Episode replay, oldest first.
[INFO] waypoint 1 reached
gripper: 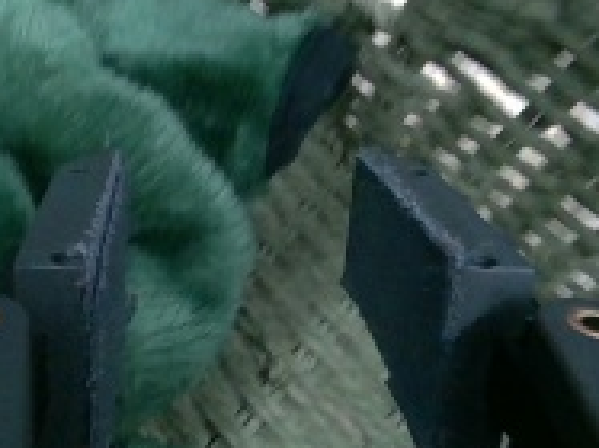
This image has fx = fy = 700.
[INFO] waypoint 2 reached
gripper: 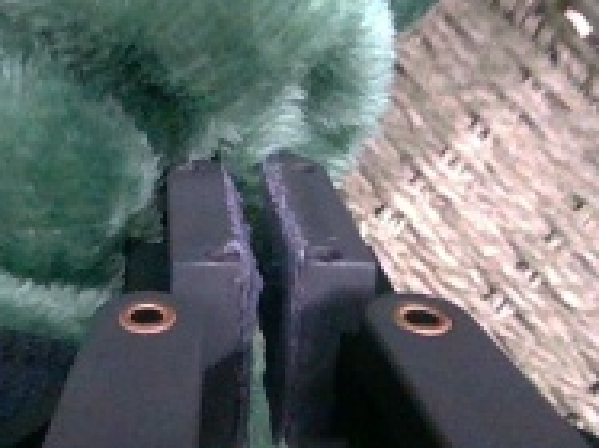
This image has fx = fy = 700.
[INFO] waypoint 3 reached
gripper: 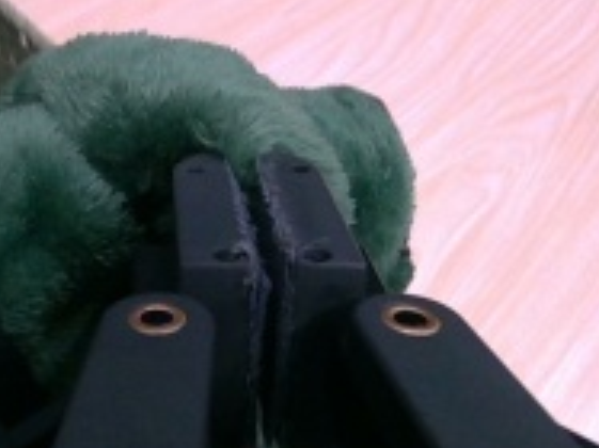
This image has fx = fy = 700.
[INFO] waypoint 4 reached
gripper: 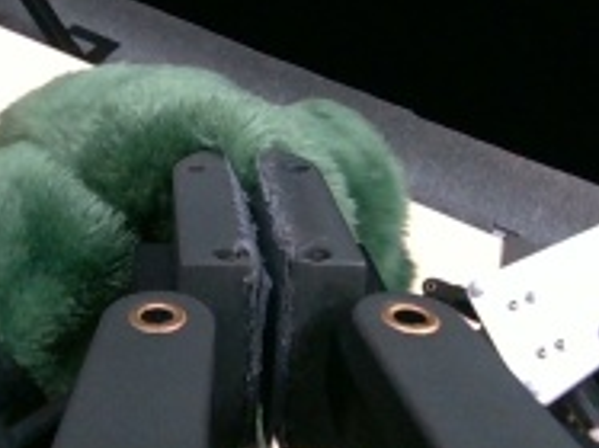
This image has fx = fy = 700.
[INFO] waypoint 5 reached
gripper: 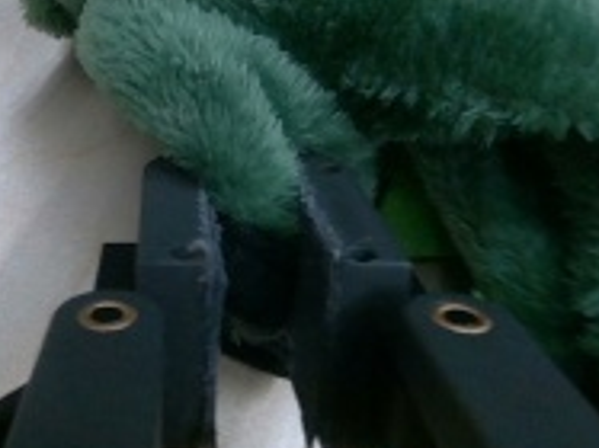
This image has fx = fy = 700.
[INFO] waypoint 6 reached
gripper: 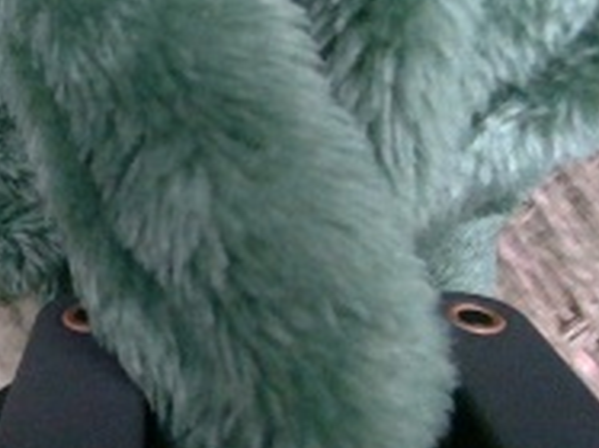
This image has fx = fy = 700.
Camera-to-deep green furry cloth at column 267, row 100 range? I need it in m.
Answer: 0.066 metres, roughly.
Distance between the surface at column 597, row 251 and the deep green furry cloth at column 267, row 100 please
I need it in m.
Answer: Straight line: 0.118 metres.
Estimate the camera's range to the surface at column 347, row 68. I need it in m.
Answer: Somewhere near 0.075 metres.
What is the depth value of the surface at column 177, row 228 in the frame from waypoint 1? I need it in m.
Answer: The surface at column 177, row 228 in the frame from waypoint 1 sits about 0.120 metres away.
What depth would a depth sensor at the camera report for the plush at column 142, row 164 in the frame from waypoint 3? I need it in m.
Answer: 0.113 metres from the camera.
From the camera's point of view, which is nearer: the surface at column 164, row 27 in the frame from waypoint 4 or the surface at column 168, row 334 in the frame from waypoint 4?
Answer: The surface at column 168, row 334 in the frame from waypoint 4 is in front.
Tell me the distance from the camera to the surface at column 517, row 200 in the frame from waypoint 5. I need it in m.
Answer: That's 0.115 metres.
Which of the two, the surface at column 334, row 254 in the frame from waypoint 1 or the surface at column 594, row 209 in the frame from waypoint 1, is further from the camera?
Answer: The more distant is the surface at column 334, row 254 in the frame from waypoint 1.
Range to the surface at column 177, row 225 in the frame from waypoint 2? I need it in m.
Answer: I'd estimate 0.085 metres.
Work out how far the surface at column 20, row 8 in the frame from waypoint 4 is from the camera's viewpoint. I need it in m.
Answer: Around 1.749 metres.
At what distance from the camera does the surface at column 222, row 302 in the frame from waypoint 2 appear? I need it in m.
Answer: That's 0.079 metres.
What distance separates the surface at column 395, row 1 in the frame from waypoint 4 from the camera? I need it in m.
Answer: It's 1.283 metres away.
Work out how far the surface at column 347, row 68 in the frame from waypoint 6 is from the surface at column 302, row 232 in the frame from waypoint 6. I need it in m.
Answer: My estimate is 0.020 metres.
